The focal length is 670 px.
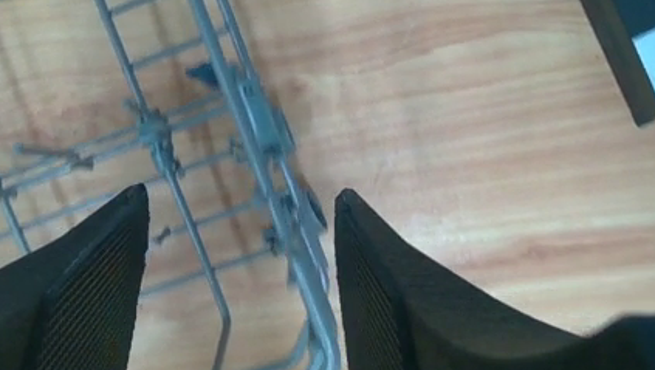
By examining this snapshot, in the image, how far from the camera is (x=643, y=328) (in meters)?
0.037

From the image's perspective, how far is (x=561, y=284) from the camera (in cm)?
39.0

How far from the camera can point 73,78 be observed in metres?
0.357

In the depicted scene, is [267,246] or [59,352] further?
[267,246]

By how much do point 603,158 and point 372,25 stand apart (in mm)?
144

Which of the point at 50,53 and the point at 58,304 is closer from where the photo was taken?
the point at 58,304

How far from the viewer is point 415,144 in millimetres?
371

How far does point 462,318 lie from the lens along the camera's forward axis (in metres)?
0.083

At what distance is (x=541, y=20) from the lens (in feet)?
1.177

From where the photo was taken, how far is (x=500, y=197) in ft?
1.242

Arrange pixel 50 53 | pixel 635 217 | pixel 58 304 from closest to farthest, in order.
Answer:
pixel 58 304, pixel 50 53, pixel 635 217

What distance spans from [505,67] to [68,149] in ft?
0.805

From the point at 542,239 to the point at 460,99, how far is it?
0.296 feet

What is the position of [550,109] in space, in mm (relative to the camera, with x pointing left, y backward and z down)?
(-119, -369, -42)

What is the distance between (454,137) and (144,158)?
0.172 meters

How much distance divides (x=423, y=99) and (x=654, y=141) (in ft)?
0.413

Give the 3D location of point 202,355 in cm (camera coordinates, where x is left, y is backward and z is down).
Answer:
(7.4, -39.4, 9.8)

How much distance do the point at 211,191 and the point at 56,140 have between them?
9.3 centimetres

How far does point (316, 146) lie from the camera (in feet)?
1.212

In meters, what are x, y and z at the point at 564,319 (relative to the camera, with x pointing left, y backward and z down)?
(-0.131, -0.394, 0.074)

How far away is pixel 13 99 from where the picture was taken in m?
0.359

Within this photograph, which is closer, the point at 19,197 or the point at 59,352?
the point at 59,352

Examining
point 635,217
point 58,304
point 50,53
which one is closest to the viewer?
point 58,304
